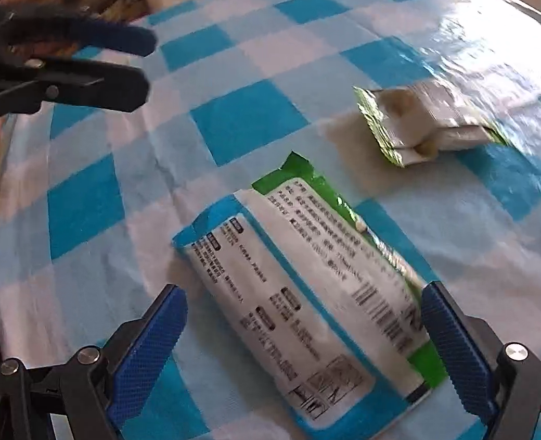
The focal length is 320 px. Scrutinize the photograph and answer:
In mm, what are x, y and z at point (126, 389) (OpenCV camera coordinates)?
(-39, 45, 71)

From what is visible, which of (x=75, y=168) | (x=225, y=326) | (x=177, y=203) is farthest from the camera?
(x=75, y=168)

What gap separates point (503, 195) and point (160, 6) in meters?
1.24

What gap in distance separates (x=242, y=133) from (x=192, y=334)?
0.358 feet

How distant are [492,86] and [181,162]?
21.5 centimetres

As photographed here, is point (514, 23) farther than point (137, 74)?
Yes

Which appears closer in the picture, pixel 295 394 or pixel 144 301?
pixel 295 394

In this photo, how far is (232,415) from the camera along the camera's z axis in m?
0.11

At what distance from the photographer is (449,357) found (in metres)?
0.08

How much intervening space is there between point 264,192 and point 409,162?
2.78 inches

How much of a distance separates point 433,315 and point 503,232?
0.07 m

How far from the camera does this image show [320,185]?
14.2 centimetres

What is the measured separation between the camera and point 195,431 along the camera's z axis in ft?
0.35

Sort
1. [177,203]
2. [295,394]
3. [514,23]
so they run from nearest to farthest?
[295,394]
[177,203]
[514,23]

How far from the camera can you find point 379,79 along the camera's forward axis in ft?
0.61

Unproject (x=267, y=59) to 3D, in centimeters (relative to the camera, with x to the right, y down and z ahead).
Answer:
(-0.5, -11.4, 20.9)

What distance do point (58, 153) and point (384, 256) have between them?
0.733 feet

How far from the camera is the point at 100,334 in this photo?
0.424 ft

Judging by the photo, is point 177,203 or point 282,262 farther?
point 177,203

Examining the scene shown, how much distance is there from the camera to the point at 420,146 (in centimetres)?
14.5

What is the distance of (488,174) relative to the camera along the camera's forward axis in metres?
0.14

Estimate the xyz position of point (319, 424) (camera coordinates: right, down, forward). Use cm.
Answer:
(1.5, 7.4, 9.8)

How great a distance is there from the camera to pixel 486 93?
171mm
